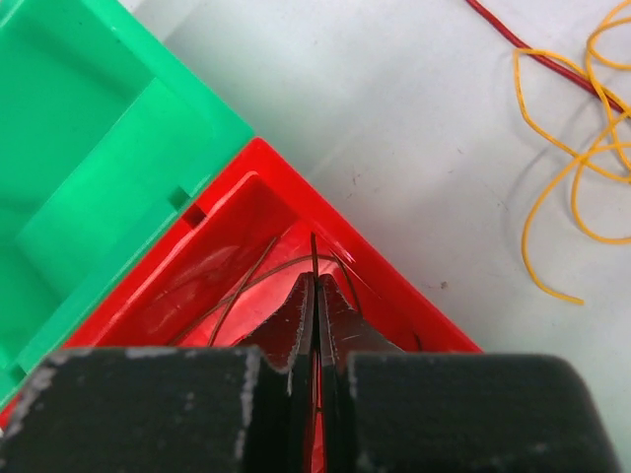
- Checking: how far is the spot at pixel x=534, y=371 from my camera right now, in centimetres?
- Approx. 3.3 centimetres
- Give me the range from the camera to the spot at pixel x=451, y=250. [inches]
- Approx. 7.5 inches
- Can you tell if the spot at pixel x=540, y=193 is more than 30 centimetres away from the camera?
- No
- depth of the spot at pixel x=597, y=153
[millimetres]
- Approx. 181 millimetres
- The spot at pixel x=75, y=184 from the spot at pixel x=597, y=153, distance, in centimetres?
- Approx. 28.2 centimetres
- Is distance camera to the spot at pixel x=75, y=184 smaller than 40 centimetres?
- Yes
